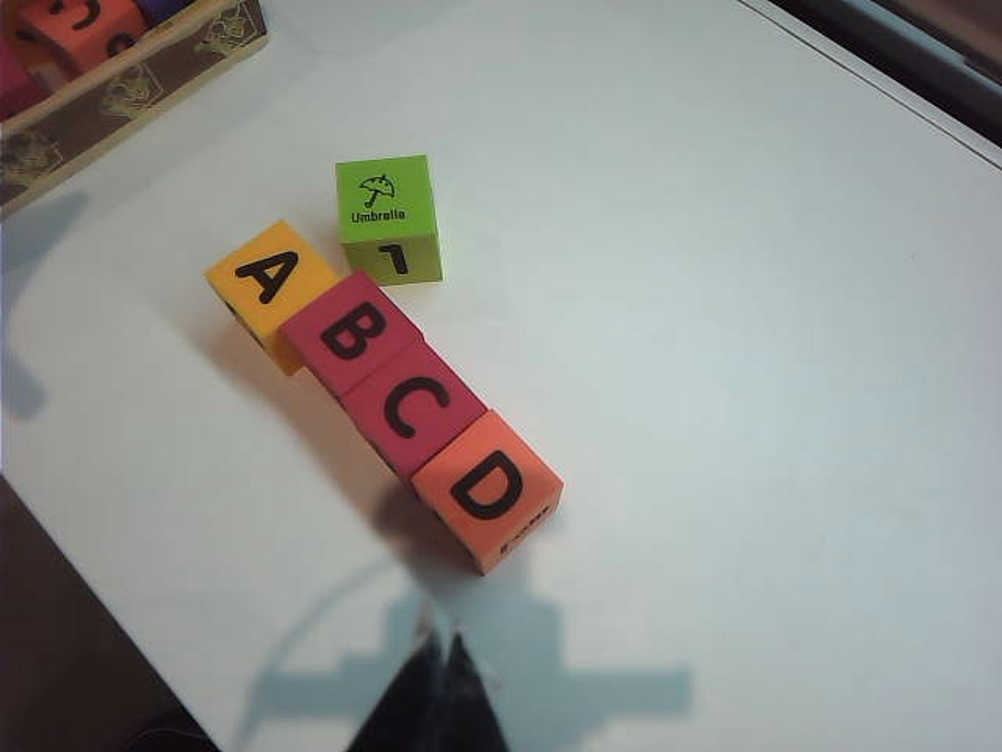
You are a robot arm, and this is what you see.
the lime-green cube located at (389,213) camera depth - 15.0 in
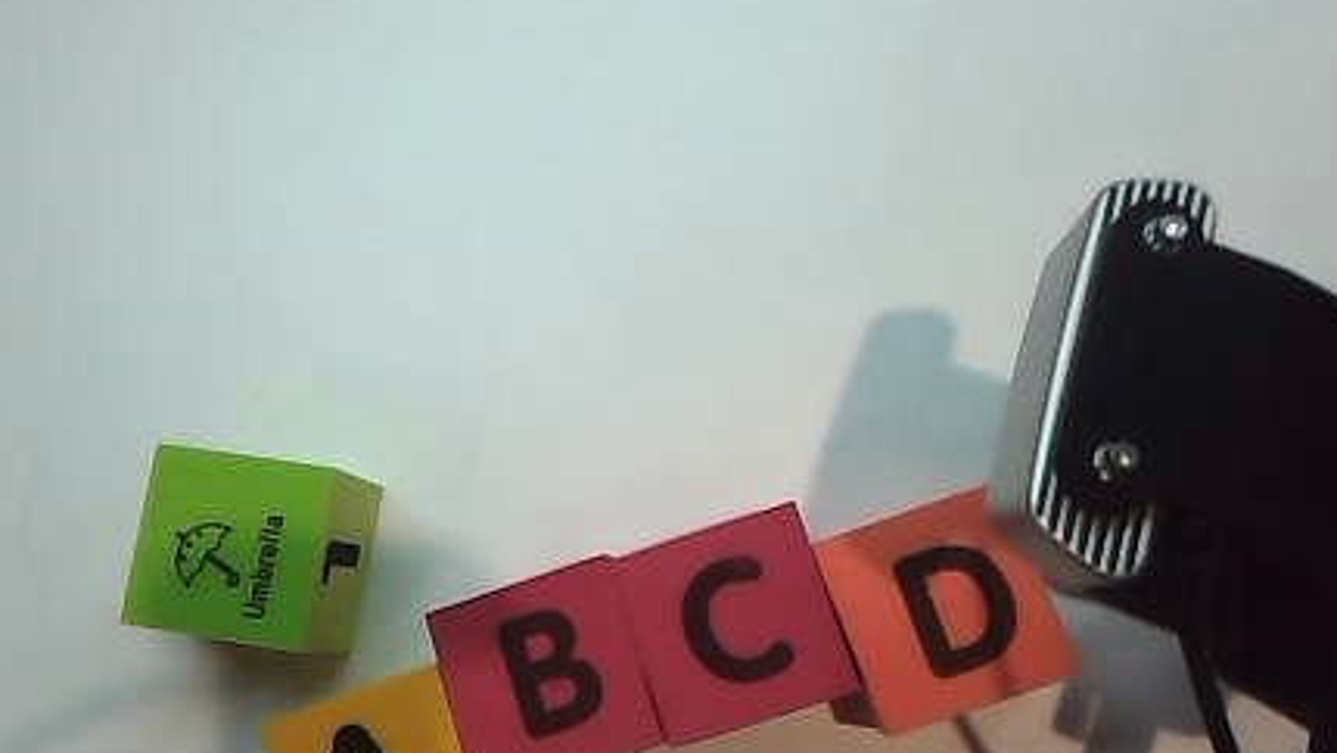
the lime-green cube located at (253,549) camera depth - 15.0 in
